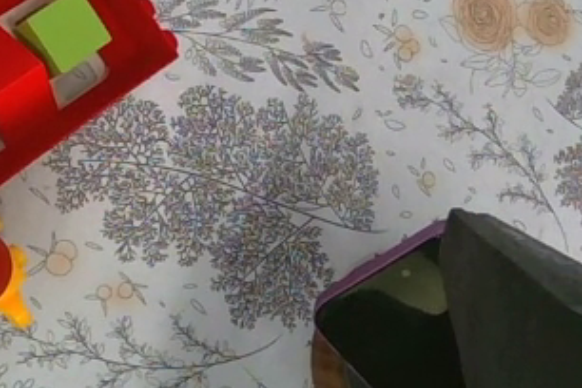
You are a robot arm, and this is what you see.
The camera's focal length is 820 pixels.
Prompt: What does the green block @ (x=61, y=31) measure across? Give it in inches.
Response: 1.1 in

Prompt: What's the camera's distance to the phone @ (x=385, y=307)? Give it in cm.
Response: Depth: 29.3 cm.

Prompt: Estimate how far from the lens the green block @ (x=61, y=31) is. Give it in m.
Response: About 0.313 m from the camera.

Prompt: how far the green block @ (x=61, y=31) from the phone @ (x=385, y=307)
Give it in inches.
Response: 6.2 in or so.

